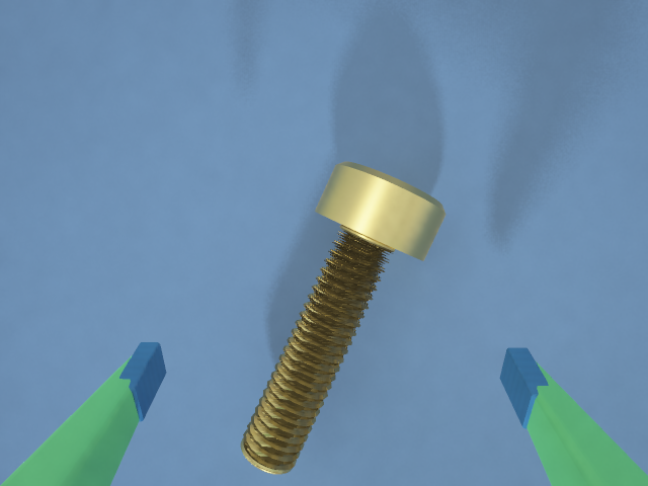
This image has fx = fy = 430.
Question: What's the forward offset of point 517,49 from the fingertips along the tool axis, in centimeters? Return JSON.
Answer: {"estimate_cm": 7.1}

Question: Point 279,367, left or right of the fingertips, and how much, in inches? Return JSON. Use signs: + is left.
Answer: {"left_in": 0.7}

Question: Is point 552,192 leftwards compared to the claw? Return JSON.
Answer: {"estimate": false}

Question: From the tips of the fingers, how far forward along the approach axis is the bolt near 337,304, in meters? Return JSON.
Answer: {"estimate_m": 0.022}

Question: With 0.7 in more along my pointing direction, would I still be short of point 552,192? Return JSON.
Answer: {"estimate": true}

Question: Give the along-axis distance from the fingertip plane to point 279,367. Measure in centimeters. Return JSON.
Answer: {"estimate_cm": 1.7}

